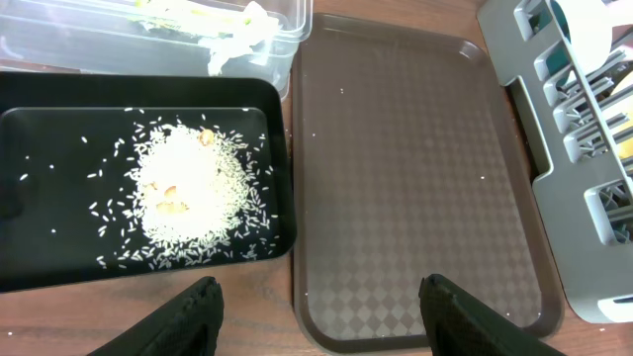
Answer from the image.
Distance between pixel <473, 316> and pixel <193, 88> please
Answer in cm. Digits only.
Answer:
32.9
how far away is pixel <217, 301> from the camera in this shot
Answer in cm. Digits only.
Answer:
9.5
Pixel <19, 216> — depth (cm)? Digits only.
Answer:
26.9
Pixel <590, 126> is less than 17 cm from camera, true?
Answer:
no
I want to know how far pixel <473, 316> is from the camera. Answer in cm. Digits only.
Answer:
6.4
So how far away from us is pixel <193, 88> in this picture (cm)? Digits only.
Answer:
32.6
